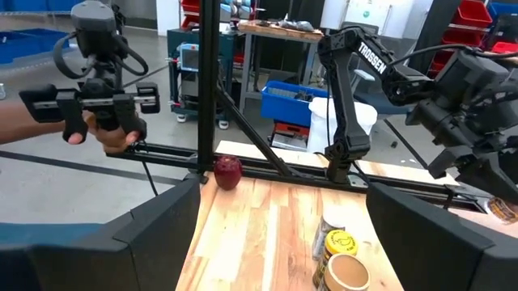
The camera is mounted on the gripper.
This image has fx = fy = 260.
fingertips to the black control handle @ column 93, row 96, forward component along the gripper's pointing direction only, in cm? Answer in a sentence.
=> The forward distance from the fingertips along the approach axis to the black control handle @ column 93, row 96 is 26.4cm.
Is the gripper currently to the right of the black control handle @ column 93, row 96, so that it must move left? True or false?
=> true
